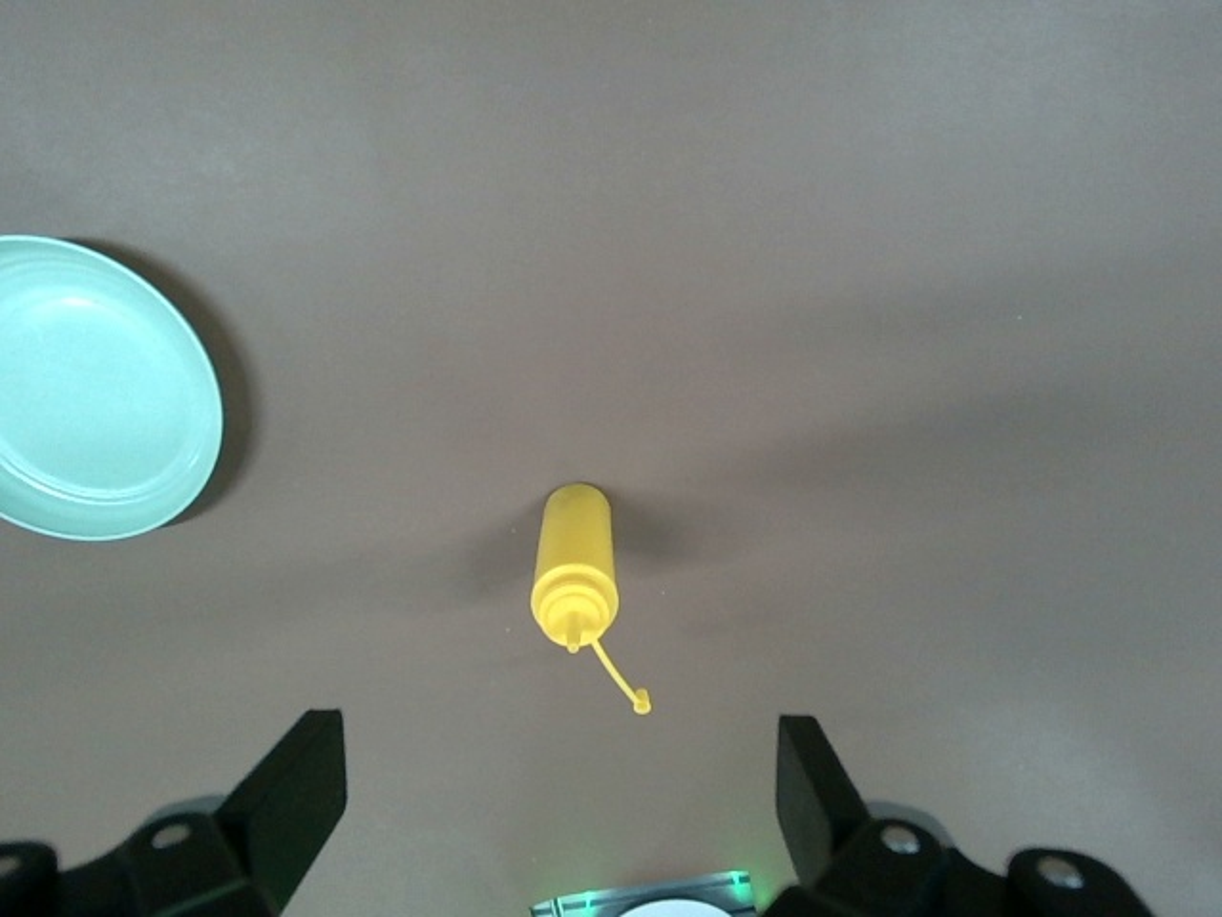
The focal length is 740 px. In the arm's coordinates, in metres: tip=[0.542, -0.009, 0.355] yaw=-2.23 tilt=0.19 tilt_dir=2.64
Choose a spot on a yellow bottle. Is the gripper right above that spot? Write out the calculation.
Yellow bottle: at (575, 597)
Spot straight below the gripper: (577, 394)
Gap right in the picture ≈ -0.002 m
Gap up in the picture ≈ -0.080 m
Picture right, in the arm's axes = (cos(yaw), sin(yaw)) = (cos(-2.23), sin(-2.23)) = (-0.612, -0.790)
Picture up, in the arm's axes = (-sin(yaw), cos(yaw)) = (0.790, -0.612)
Move = gap right × picture right + gap up × picture up = -0.002 × (-0.612, -0.790) + (-0.080) × (0.790, -0.612) = (-0.062, 0.051) m
Goal = tip + move = (0.542, -0.009) + (-0.062, 0.051) = (0.480, 0.042) m
Length of the move = √((-0.062)² + 0.051²) = 0.080 m
Lined up (within 0.02 m)? 0.080 ≥ 0.02, so no
